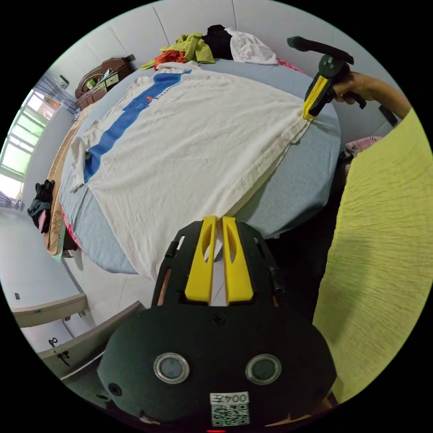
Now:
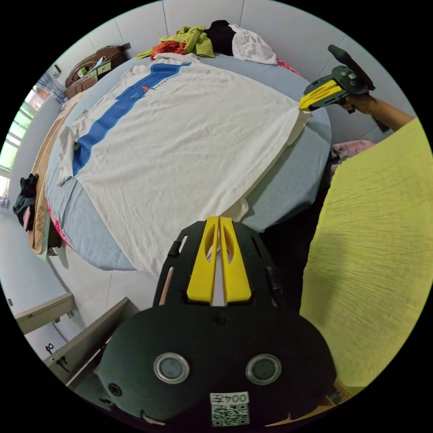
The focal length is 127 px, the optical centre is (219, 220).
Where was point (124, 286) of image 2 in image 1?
[136, 290]
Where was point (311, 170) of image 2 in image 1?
[320, 169]
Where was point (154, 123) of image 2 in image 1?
[157, 132]
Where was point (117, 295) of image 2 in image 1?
[130, 298]
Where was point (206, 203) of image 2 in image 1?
[205, 208]
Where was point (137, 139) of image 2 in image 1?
[142, 148]
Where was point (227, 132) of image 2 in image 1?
[227, 135]
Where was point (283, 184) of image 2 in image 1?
[290, 185]
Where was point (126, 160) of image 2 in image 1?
[131, 168]
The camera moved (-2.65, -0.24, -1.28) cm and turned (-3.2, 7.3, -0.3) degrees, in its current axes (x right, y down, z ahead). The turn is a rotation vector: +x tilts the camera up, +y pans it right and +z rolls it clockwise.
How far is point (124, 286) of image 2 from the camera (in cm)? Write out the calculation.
Match in image 1: (136, 290)
Lens distortion: too large to triangulate
Depth by eye ≈ 96.3 cm
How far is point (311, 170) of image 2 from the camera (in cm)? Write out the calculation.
Match in image 1: (320, 169)
Lens distortion: too large to triangulate
Depth by eye ≈ 23.5 cm
